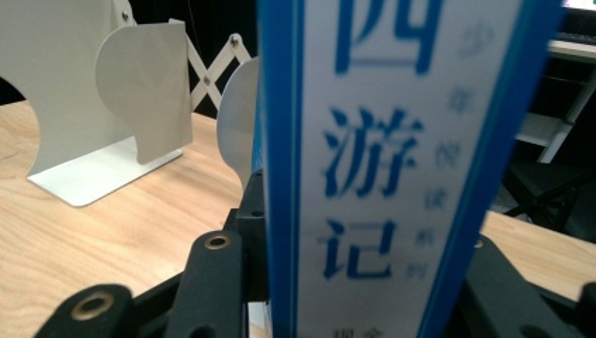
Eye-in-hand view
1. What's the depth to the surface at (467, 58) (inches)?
1.5
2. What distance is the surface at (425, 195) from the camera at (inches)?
1.8
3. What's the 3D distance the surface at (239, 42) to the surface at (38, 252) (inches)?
9.6
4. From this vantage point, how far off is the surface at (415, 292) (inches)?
2.2
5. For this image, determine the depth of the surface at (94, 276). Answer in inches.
9.0
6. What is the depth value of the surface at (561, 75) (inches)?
54.7
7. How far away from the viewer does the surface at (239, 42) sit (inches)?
11.2
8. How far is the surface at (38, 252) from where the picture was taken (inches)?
9.5
